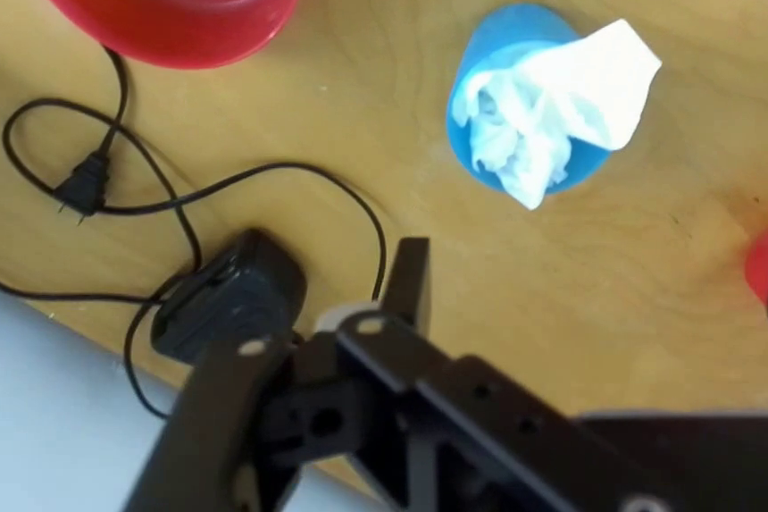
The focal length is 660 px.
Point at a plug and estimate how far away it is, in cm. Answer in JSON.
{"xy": [79, 191], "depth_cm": 37.5}
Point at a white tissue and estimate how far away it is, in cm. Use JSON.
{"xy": [571, 93], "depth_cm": 25.5}
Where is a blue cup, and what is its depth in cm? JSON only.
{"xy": [524, 28], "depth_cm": 29.1}
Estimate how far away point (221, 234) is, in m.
0.415
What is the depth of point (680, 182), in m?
0.403
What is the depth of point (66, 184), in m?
0.373
